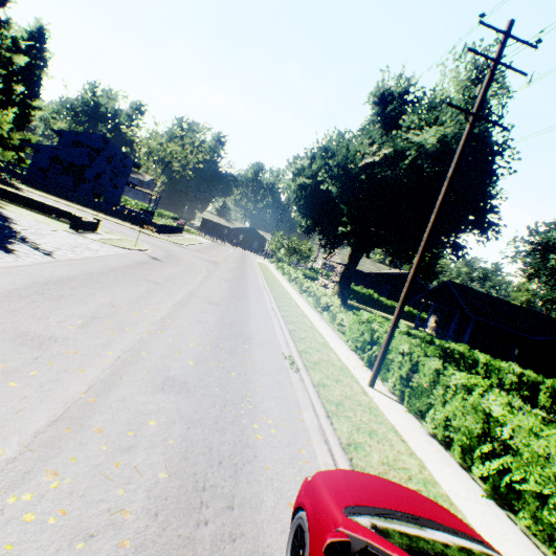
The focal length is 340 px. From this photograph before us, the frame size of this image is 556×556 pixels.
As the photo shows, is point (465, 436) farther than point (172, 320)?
No

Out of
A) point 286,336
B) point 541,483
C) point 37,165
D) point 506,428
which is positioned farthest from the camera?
point 37,165

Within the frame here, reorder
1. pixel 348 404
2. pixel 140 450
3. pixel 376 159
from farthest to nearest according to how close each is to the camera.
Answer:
pixel 376 159 → pixel 348 404 → pixel 140 450

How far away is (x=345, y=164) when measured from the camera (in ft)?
90.3

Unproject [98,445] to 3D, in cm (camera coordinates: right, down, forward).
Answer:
(-229, 213, 435)

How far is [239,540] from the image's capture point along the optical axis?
385 centimetres

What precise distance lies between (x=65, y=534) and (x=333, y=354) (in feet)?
35.4

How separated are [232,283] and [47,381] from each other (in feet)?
56.5

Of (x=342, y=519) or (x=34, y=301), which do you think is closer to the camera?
(x=342, y=519)

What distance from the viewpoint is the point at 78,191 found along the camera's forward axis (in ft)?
132

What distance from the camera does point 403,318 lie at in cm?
4789

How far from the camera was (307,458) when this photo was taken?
233 inches

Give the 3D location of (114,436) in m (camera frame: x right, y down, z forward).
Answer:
(-2.22, 2.13, 4.61)

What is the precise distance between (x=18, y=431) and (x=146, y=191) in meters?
49.2

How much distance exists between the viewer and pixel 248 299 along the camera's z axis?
60.4ft

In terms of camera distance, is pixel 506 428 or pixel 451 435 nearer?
pixel 506 428

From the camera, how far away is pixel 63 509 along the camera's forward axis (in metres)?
3.38

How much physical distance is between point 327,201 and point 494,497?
28.4 metres

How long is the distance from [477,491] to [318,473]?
191 inches

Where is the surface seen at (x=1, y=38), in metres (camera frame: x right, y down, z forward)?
(-17.05, -14.80, 19.31)

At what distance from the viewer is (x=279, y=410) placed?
23.6ft

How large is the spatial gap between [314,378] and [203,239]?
56.7 metres

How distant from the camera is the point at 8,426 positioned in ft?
13.4
